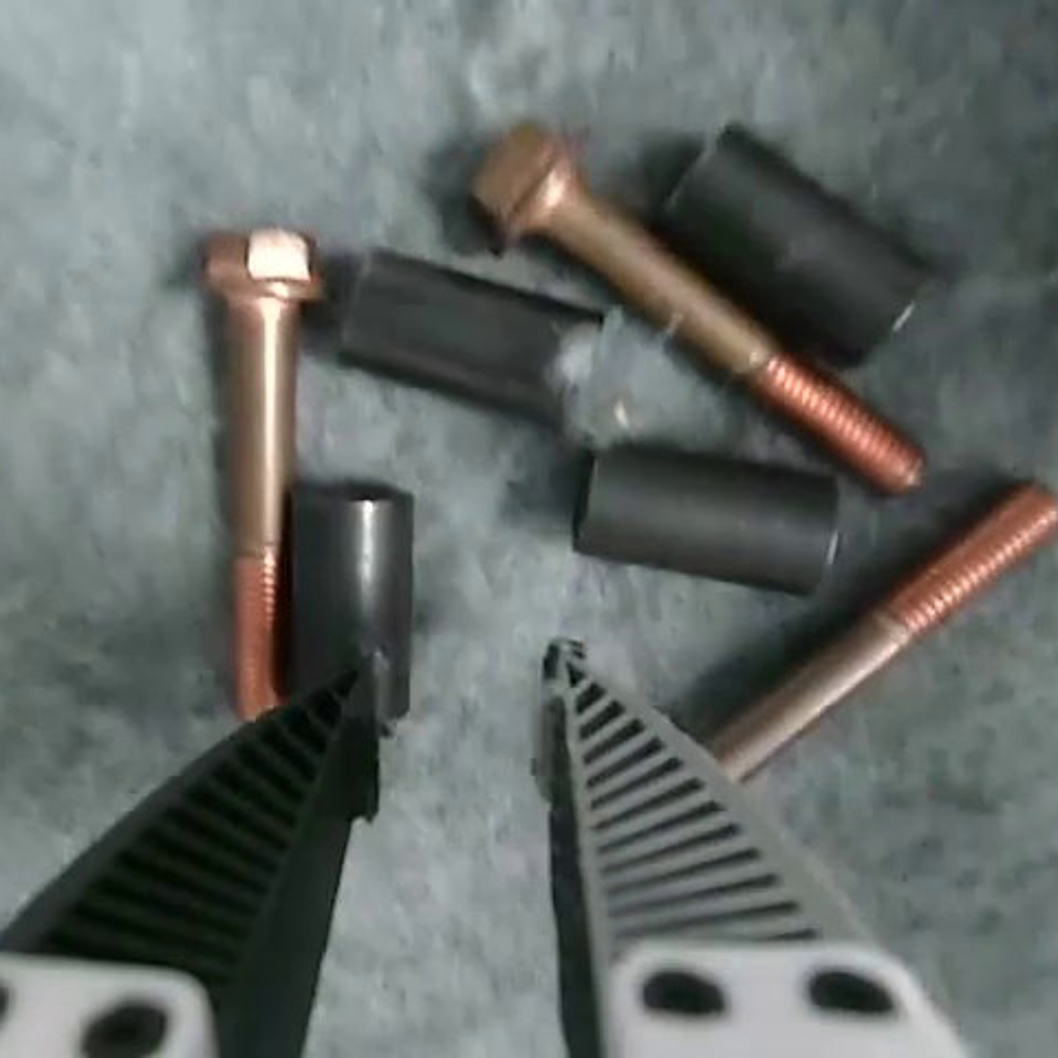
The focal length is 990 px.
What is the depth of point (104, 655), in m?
0.162
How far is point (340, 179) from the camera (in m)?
0.147
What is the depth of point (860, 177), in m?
0.138
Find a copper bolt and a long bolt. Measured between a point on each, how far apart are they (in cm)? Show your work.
Copper bolt: at (532, 192), depth: about 13.2 cm
Long bolt: at (263, 274), depth: about 13.7 cm
Difference in the image plane: about 3.8 cm
Depth difference = 13.7 - 13.2 = 0.5 cm
Straight-line distance = sqrt(difference in the image plane^2 + depth difference^2) = sqrt(3.8^2 + 0.5^2) = 3.8 cm
